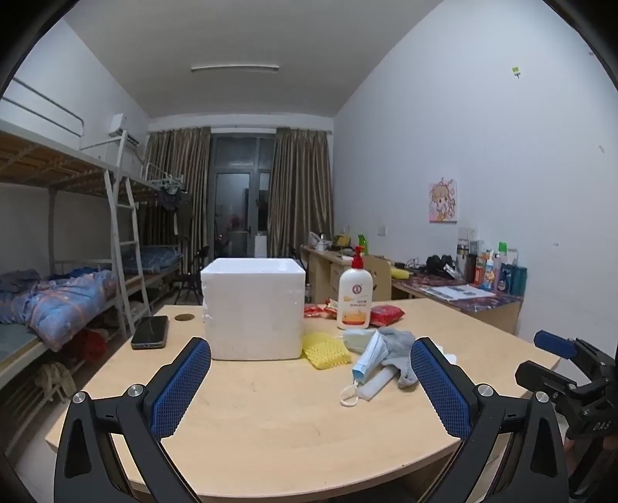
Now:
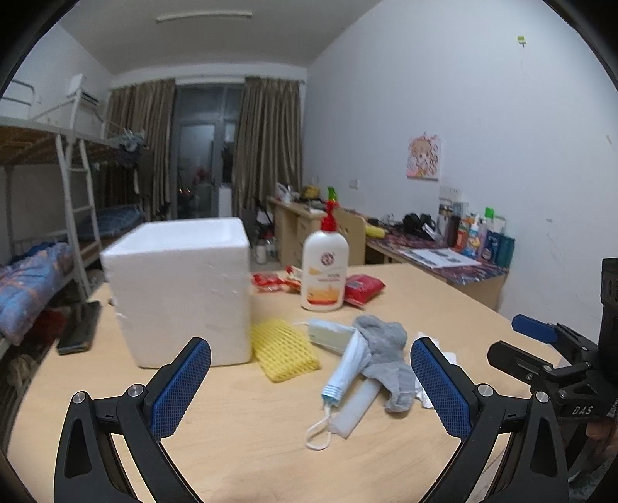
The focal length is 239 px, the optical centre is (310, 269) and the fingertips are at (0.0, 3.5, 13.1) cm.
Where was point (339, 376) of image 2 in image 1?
[364, 358]
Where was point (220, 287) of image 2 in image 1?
[286, 299]
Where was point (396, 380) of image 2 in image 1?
[406, 365]
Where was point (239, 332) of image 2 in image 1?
[295, 333]
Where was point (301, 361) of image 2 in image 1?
[337, 355]
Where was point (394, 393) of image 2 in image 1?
[403, 371]
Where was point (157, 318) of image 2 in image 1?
[237, 320]
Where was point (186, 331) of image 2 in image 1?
[256, 332]
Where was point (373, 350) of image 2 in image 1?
[390, 349]
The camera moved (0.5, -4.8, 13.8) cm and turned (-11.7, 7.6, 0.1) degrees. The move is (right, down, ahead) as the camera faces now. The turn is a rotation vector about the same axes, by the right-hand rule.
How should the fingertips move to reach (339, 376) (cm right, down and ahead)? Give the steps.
In image 1: (364, 358)
Lens distortion: small
With the camera's turn undone = (364, 358) rotated by (11.7, -7.6, -0.1) degrees = (330, 304)
Shift in y = 304 − 376 = -72 px
Pixels from centre = 304 − 269 = 35 px
Depth = (focal length × move down − pixels from centre × move ahead) ÷ shift = (239 × (-4.8) − 35 × 13.8) ÷ (-72) = (-1147.2 − 483) ÷ (-72) = -1630.2 ÷ (-72) = 22.6 cm
Right of the camera ≈ 3.0 cm
Down from the camera ≈ 11.0 cm
Offset = (right, down, depth) − fingertips = (3.0, 11.0, 22.6) − (0.0, 3.5, 13.1) = (3.0, 7.5, 9.5) cm
Would closing now pinch that exact spot? no
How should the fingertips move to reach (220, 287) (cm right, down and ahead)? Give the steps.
In image 1: (286, 299)
Lens distortion: small
With the camera's turn undone = (286, 299) rotated by (11.7, -7.6, -0.1) degrees = (253, 250)
Shift in y = 250 − 287 = -37 px
Pixels from centre = 250 − 269 = -19 px
Depth = (focal length × move down − pixels from centre × move ahead) ÷ shift = (239 × (-4.8) − (-19) × 13.8) ÷ (-37) = (-1147.2 − (-262.2)) ÷ (-37) = -885 ÷ (-37) = 23.9 cm
Right of the camera ≈ -9.6 cm
Down from the camera ≈ 1.9 cm
Offset = (right, down, depth) − fingertips = (-9.6, 1.9, 23.9) − (0.0, 3.5, 13.1) = (-9.6, -1.6, 10.8) cm
Would closing now pinch that exact spot? no
